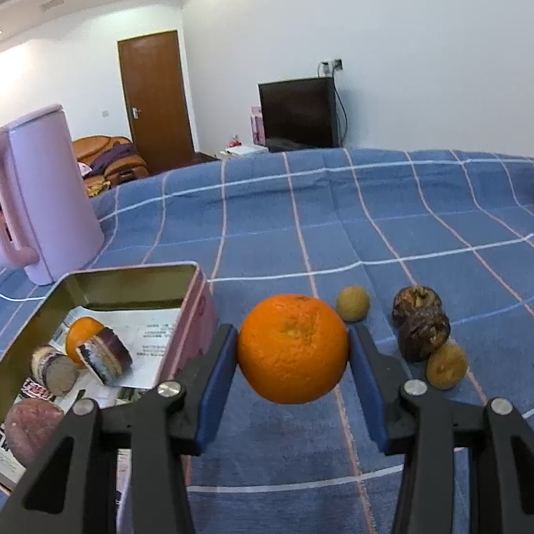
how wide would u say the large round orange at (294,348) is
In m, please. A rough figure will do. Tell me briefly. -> Somewhere near 0.04 m.
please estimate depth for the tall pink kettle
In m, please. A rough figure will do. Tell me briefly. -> Around 0.26 m.
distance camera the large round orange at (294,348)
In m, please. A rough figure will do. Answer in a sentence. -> The depth is 0.10 m.
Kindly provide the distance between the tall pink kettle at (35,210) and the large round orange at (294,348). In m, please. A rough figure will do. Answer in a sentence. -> It comes to 0.35 m.
